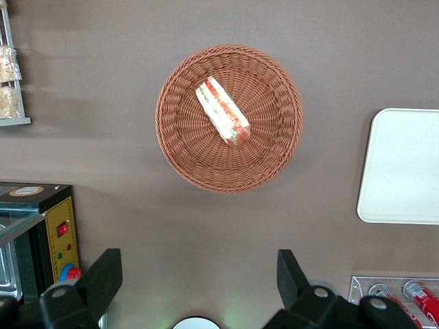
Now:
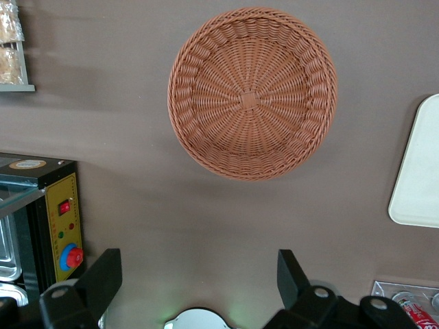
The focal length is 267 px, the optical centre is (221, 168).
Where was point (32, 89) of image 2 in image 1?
[28, 121]
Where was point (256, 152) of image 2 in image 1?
[237, 167]
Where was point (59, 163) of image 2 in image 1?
[56, 188]
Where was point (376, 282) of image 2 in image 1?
[353, 277]
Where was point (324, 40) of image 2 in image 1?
[288, 67]
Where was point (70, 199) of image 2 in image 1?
[68, 221]
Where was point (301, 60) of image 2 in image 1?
[270, 86]
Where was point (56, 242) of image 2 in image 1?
[56, 263]
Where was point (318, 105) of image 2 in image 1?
[288, 123]
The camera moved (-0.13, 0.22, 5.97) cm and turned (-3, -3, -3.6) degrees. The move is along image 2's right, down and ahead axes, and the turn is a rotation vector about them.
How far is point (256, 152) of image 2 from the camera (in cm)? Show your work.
Match in image 1: (237, 167)
Lens distortion: small
Corrected for the turn = (237, 167) rotated by (3, 3, 3.6) degrees = (252, 154)
Parallax in x = 252 - 256 = -4 px, too small to triangulate
Estimated depth ~ 53.2 cm
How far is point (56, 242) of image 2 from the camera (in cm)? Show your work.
Match in image 1: (56, 263)
Lens distortion: small
Corrected for the turn = (56, 263) rotated by (3, 3, 3.6) degrees = (72, 235)
Parallax in x = 72 - 56 = 16 px
Pixels from centre = 72 - 221 = -149 px
Depth = (focal length * move right - pixels from centre * move ahead) / parallax = (267 * (-0.13) - (-149) * 5.97) / 16 = (-34.71 - (-889.53)) / 16 = 854.82 / 16 = 53.4 cm
